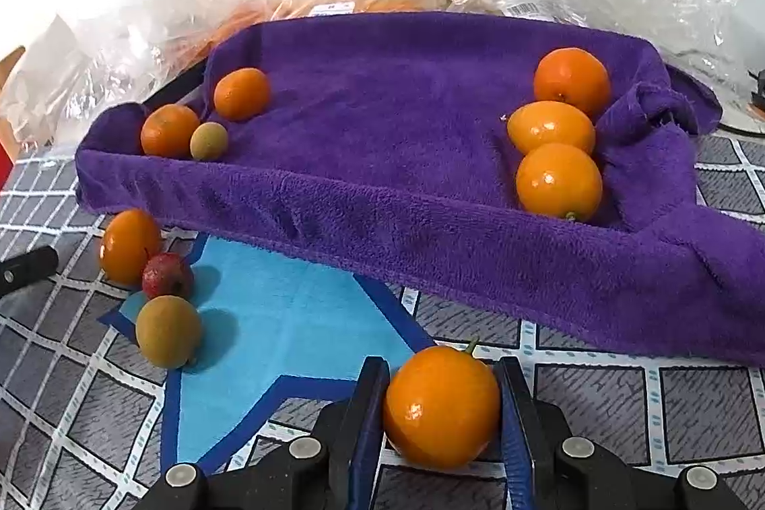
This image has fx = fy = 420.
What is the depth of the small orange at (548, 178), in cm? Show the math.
Real span ≈ 3.2 cm
Opposite edges: (517, 172), (602, 189)
Span in the image = √((602 − 517)² + (189 − 172)²) = 87 px
Depth = focal length × real span ÷ span in the image = 420 × 3.2 ÷ 87 = 15.4 cm
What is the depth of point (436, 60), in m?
0.269
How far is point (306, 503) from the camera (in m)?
0.066
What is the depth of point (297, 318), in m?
0.144
